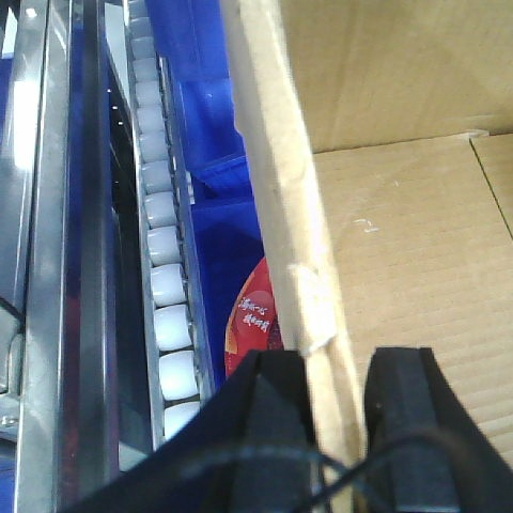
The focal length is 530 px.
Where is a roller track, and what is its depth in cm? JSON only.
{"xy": [166, 278], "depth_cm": 43.1}
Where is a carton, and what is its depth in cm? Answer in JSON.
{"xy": [449, 322], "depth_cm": 31.2}
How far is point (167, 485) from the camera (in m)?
0.069
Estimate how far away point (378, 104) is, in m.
0.311
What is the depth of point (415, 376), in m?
0.098
